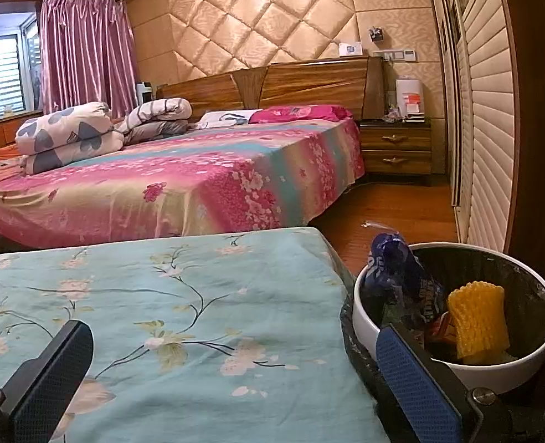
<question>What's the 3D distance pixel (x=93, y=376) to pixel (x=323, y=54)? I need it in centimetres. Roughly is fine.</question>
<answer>251</answer>
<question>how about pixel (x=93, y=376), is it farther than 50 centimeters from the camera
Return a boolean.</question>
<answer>False</answer>
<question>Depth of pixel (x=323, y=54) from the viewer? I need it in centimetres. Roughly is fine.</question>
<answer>228</answer>
